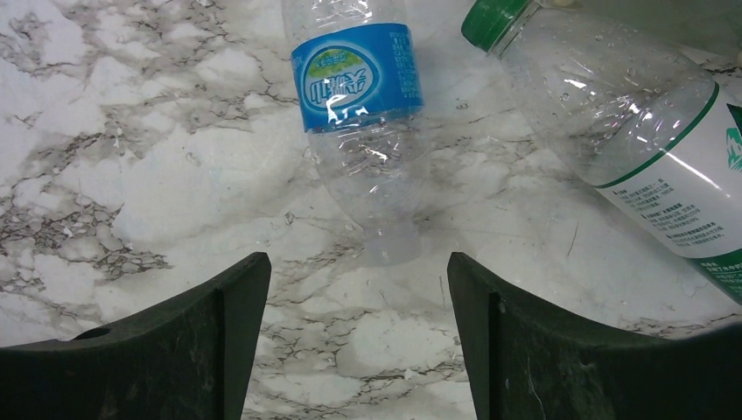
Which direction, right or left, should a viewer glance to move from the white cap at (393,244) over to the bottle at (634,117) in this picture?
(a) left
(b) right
b
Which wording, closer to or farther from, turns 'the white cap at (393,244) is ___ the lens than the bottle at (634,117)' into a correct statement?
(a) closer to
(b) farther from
b
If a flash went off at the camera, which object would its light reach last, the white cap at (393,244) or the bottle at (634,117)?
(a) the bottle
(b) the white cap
b
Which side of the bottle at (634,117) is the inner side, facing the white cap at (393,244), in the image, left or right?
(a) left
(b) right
a
